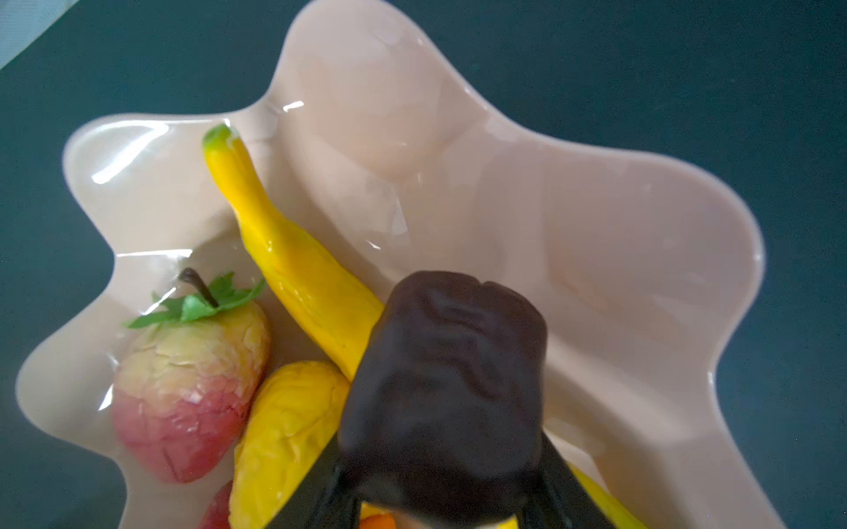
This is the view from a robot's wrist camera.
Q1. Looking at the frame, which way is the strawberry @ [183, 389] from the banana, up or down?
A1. Down

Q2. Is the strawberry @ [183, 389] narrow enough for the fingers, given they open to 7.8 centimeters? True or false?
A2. True

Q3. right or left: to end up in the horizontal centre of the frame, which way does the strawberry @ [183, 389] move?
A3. Right

